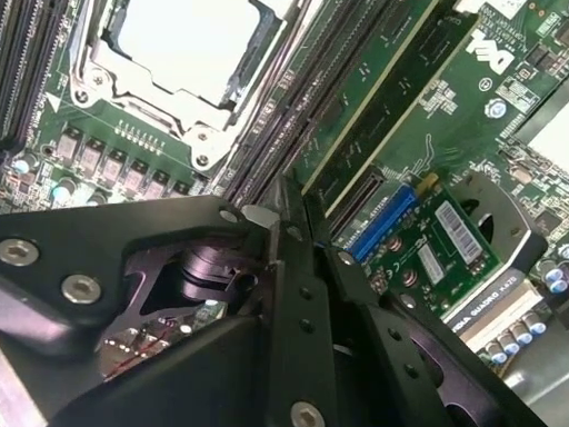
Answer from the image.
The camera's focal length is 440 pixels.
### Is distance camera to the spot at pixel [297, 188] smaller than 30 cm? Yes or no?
Yes.

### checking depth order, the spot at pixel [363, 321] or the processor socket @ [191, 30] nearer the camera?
The spot at pixel [363, 321].

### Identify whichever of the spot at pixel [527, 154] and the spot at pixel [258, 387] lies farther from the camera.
The spot at pixel [527, 154].

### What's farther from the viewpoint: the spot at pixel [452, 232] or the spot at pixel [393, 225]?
The spot at pixel [393, 225].

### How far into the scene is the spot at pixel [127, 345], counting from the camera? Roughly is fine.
Roughly 23 cm.

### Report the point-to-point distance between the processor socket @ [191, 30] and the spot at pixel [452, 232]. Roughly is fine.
Roughly 12 cm.

